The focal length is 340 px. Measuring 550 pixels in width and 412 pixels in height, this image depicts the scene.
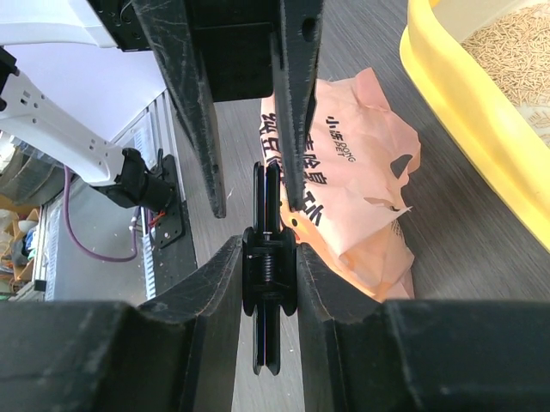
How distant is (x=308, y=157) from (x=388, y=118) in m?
0.092

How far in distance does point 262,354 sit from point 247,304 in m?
0.027

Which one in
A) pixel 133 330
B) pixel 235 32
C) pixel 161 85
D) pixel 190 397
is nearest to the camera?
pixel 133 330

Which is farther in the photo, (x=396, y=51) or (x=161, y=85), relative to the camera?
(x=161, y=85)

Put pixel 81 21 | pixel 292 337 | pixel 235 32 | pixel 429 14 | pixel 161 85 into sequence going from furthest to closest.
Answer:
1. pixel 161 85
2. pixel 292 337
3. pixel 429 14
4. pixel 81 21
5. pixel 235 32

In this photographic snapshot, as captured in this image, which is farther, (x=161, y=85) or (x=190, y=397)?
(x=161, y=85)

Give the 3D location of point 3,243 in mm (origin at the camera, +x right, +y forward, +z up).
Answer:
(-2299, 2809, -318)

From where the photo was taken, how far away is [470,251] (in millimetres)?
344

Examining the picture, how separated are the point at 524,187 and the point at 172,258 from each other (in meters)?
0.524

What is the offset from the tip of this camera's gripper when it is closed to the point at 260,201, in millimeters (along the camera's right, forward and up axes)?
(-4, 8, 20)

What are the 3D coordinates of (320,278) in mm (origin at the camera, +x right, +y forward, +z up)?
(13, 97, -21)

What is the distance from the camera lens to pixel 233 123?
0.631 metres

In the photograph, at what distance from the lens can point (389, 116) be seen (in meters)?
0.329

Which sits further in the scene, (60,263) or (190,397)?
(60,263)

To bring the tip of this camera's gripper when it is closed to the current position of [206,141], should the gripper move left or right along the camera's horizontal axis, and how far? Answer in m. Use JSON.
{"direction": "left", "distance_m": 0.029}

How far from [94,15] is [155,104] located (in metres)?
0.632

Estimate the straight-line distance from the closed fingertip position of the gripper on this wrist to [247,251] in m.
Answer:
0.012

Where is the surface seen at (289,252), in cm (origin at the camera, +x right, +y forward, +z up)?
(0.5, 14.3, -2.0)

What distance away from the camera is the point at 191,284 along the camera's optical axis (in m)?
0.092

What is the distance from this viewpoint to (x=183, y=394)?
61mm

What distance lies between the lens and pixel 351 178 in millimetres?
292

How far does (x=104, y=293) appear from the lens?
690 millimetres

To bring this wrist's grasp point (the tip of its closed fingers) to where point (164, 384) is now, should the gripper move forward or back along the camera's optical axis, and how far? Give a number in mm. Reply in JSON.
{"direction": "back", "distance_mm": 98}

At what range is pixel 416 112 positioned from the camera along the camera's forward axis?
16.85 inches

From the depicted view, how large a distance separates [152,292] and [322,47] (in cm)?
51.9

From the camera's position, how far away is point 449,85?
297 millimetres

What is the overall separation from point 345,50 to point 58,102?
66.3cm
